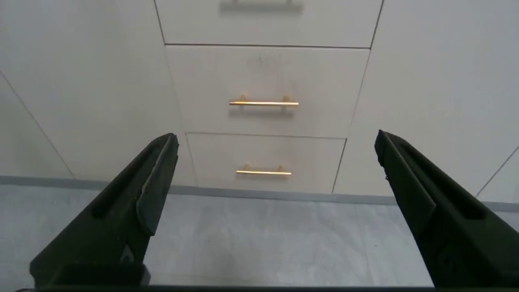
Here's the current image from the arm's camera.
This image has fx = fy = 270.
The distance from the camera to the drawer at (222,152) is 72.3 centimetres.
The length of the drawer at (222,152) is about 40.7 centimetres.
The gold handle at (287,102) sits 60.4 centimetres from the camera.
